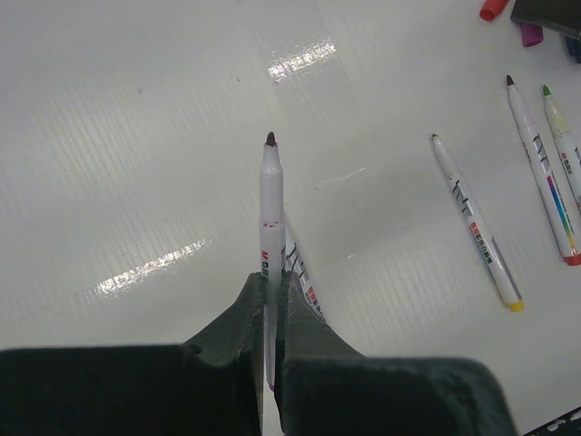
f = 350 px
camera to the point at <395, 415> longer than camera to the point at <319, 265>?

no

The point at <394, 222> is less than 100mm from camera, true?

no

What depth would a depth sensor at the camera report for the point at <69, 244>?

214mm

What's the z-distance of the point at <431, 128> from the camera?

231mm

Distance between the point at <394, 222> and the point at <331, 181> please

49mm

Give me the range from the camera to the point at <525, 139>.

233mm

